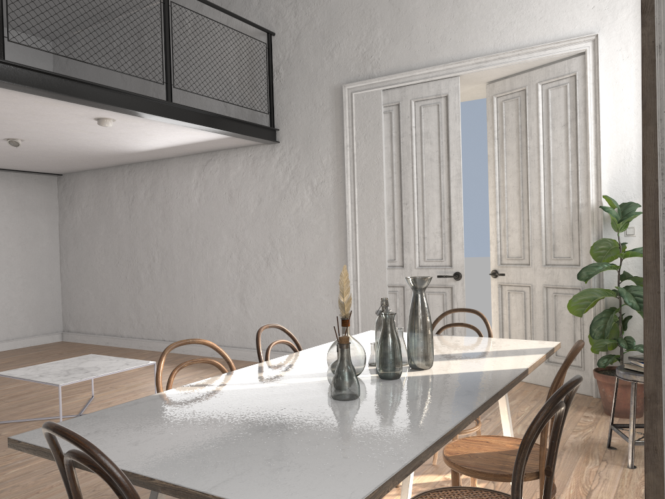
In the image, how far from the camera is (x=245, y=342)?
263 inches

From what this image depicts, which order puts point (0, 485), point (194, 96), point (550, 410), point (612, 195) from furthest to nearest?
1. point (194, 96)
2. point (612, 195)
3. point (0, 485)
4. point (550, 410)

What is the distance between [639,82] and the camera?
447cm

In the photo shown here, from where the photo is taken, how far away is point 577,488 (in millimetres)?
3008

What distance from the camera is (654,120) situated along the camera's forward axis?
1488 millimetres

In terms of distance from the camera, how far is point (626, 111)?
14.8 feet

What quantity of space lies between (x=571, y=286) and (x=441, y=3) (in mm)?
2808

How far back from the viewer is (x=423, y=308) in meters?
2.38

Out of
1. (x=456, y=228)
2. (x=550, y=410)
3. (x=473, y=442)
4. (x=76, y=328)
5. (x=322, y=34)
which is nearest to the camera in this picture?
(x=550, y=410)

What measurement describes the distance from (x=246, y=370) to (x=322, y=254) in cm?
366

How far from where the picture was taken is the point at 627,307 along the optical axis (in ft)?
15.0

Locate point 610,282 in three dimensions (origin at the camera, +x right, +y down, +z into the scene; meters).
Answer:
(2.23, 0.22, 4.62)

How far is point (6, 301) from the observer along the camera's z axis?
25.9ft

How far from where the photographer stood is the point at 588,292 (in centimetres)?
445

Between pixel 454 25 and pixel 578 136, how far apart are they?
60.2 inches

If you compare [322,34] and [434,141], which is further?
[322,34]

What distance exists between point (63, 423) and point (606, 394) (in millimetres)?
3747

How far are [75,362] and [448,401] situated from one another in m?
3.87

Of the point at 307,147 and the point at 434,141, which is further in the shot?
the point at 307,147

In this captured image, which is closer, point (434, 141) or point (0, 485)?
point (0, 485)

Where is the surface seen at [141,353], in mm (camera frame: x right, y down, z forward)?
(-2445, 1261, 7362)

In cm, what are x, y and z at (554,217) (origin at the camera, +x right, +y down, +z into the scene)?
(192, -32, 498)

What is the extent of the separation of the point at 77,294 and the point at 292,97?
4.52 meters
